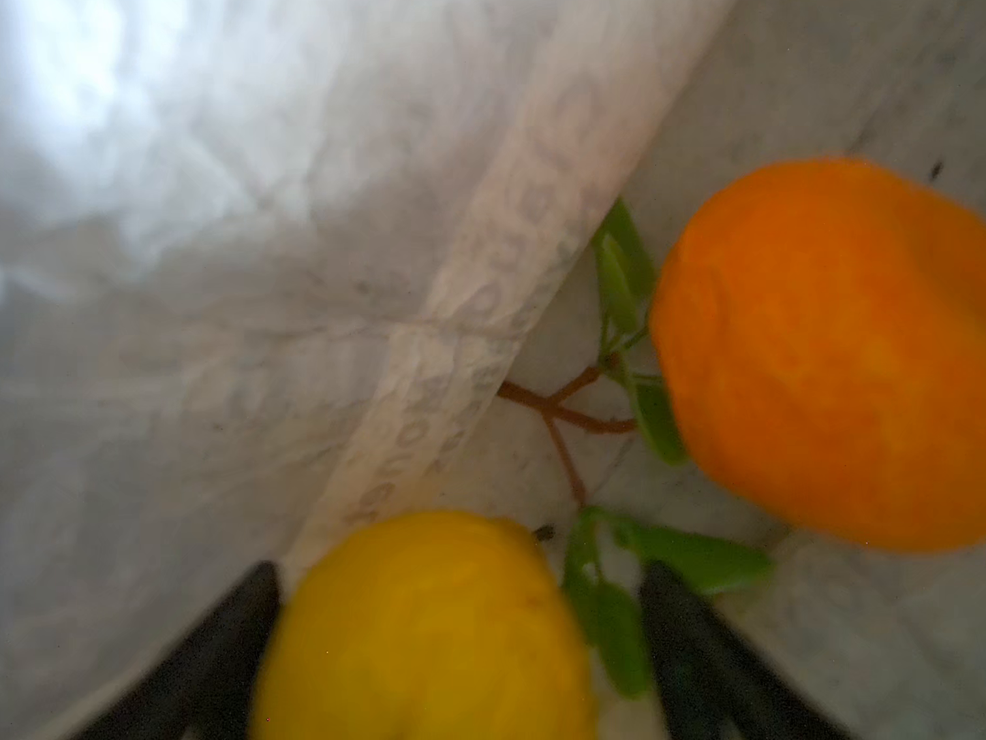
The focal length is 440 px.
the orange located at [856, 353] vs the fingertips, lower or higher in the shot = higher
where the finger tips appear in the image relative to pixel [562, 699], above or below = above
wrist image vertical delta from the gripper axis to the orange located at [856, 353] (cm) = up by 6
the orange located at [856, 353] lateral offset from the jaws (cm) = right by 6
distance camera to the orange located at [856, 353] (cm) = 6
